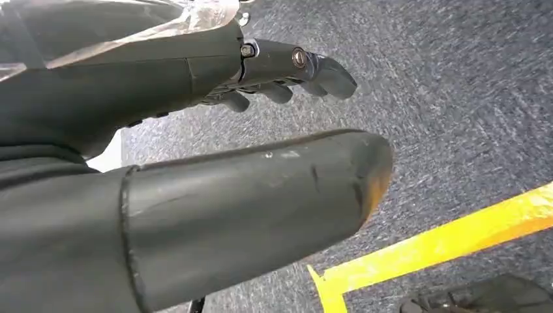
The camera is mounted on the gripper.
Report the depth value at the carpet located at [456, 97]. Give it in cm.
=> approximately 58.4cm
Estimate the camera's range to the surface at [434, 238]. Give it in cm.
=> approximately 55.9cm
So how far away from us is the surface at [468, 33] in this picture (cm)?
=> approximately 59.3cm
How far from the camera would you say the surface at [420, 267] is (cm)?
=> approximately 56.5cm
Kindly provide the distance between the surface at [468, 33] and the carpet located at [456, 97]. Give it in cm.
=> approximately 14.3cm
